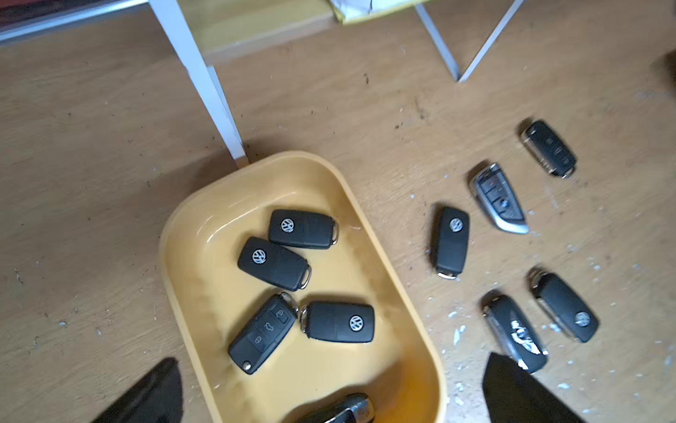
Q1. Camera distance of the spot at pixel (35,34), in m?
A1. The camera is 0.35m from the spot at pixel (35,34).

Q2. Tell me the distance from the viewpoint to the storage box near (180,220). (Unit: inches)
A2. I'd estimate 10in.

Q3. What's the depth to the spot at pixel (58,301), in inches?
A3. 11in or so.

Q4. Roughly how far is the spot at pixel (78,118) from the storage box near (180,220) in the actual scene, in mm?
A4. Roughly 194mm.

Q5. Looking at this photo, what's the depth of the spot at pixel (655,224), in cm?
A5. Roughly 38cm.

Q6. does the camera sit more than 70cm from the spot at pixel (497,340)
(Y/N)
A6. N.

